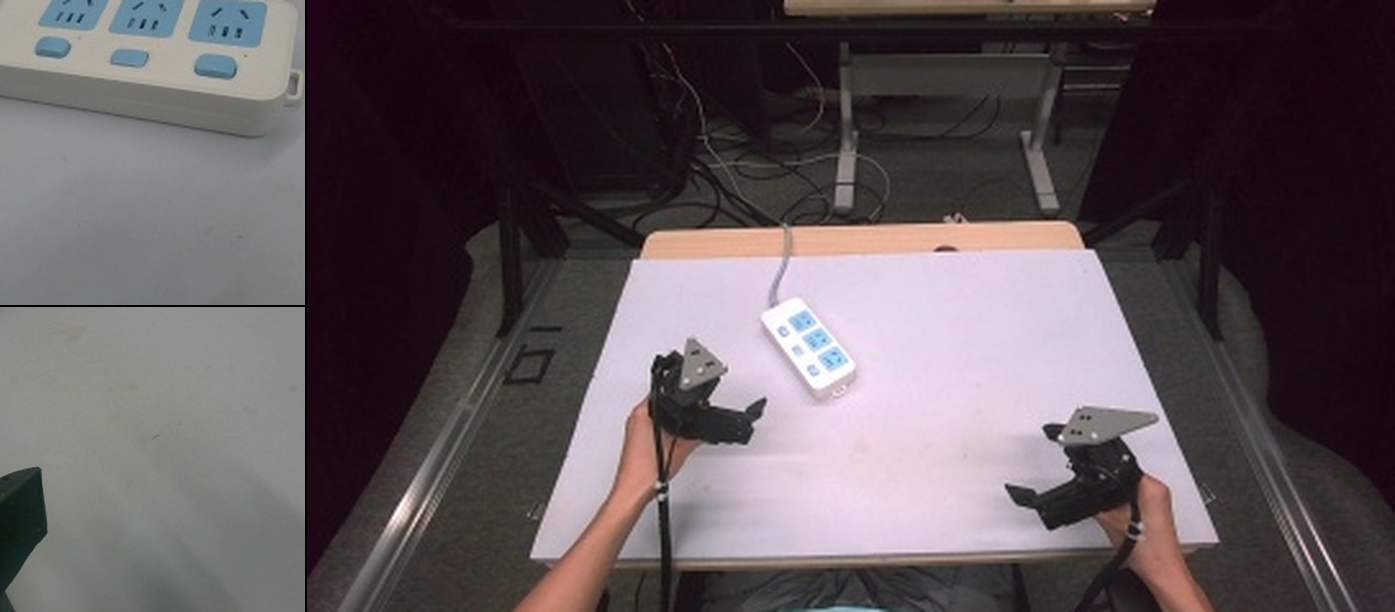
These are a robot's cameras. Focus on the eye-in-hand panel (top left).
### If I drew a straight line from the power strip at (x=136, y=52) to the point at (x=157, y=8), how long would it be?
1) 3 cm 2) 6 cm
1)

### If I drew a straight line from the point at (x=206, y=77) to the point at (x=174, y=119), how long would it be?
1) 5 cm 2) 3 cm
2)

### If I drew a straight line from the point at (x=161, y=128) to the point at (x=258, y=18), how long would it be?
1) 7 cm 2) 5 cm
1)

